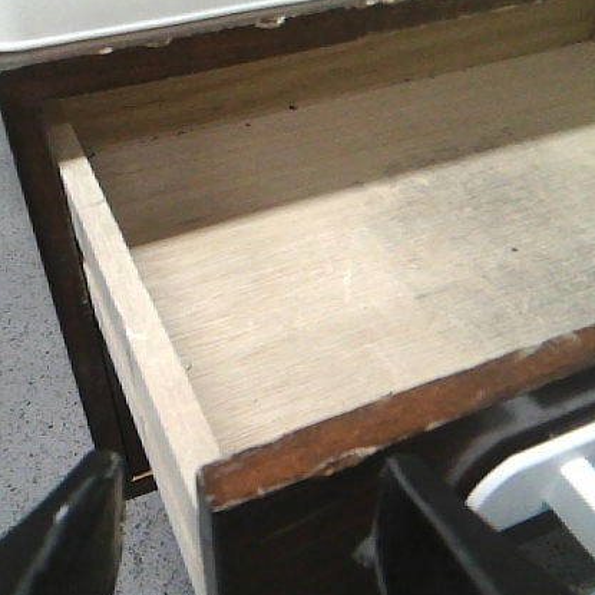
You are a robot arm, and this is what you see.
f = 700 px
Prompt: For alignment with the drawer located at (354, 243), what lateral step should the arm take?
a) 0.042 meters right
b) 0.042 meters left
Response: a

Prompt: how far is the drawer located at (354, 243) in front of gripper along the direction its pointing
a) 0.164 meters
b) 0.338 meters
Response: a

